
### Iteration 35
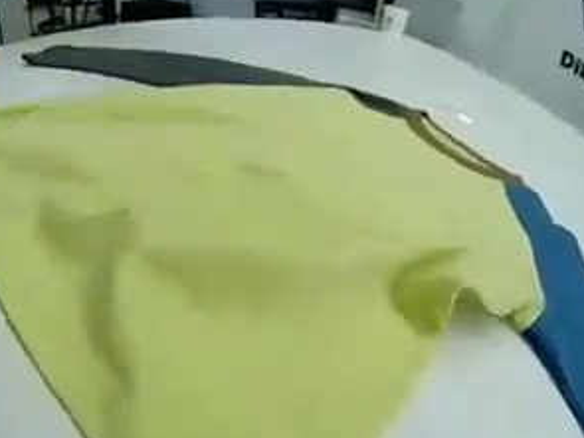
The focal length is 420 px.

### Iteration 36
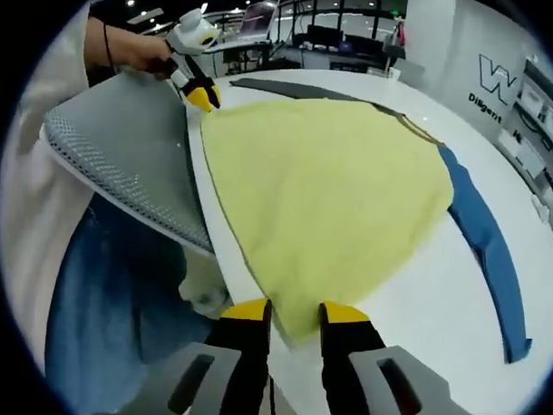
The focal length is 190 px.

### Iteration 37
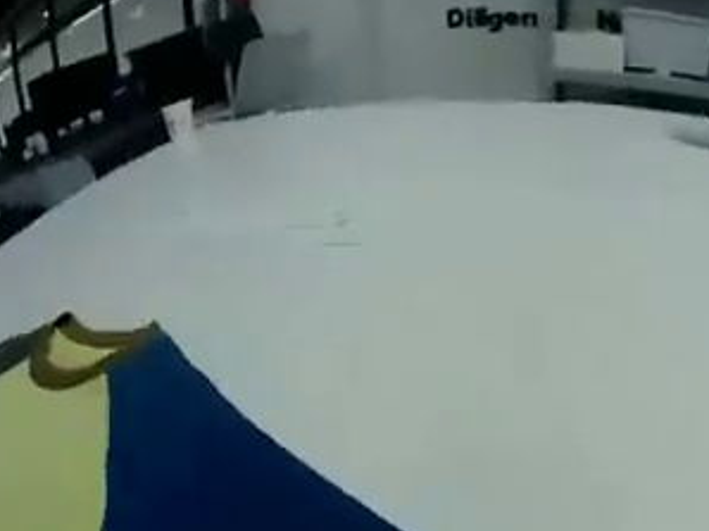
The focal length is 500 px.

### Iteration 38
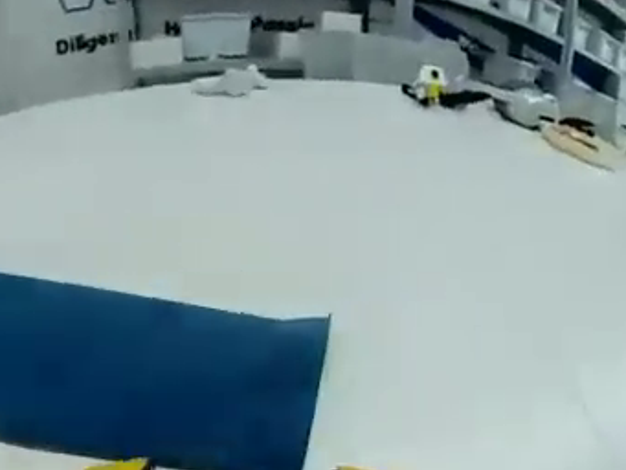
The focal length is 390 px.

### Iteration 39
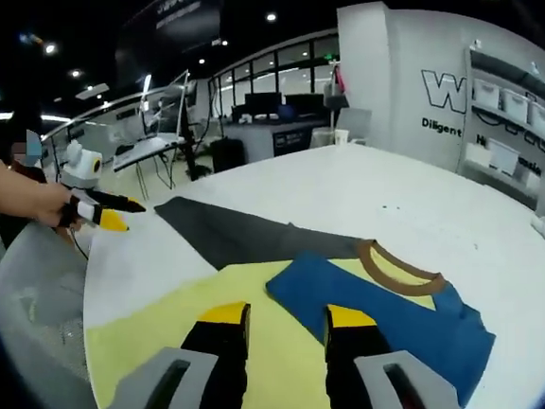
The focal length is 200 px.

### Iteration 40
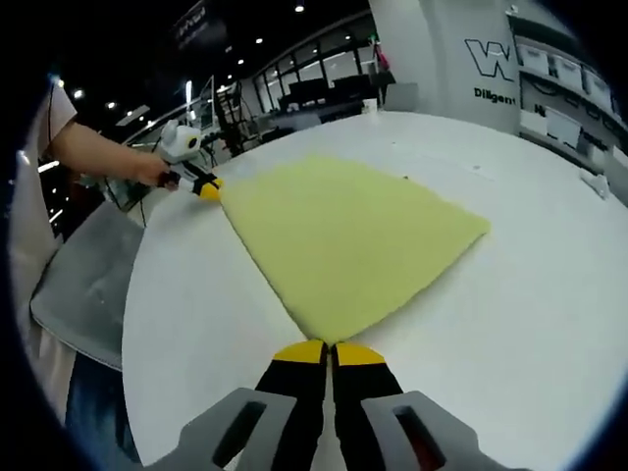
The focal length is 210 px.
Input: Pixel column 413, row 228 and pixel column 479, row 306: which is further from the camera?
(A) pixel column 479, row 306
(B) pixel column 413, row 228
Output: B
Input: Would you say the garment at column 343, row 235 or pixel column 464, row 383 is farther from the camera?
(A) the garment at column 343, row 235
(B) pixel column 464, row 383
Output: A
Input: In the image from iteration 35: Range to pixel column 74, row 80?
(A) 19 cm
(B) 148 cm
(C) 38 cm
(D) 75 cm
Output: C
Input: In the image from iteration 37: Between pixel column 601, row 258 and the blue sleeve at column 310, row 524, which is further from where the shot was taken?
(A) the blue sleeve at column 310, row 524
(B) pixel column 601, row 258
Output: B
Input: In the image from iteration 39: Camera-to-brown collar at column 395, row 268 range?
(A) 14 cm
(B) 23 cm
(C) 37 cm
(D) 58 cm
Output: B
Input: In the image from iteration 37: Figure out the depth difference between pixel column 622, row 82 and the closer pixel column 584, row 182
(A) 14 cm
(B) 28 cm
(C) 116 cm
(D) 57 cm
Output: C
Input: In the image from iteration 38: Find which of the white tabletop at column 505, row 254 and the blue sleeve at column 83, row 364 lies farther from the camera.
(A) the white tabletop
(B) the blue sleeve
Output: A
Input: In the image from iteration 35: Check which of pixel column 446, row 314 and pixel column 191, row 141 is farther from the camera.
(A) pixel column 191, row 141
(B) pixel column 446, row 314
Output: A
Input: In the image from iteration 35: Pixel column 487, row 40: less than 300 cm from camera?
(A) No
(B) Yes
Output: B
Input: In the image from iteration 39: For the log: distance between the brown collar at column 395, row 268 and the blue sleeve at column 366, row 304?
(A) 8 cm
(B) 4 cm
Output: A
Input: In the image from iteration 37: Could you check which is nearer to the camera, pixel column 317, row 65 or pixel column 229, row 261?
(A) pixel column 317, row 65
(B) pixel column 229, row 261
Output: B
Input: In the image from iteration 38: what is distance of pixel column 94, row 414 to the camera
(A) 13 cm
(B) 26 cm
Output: A
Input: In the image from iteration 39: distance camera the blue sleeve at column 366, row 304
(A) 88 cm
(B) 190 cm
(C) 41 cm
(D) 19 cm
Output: D
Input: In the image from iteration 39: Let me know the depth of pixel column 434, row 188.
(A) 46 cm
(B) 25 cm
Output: A
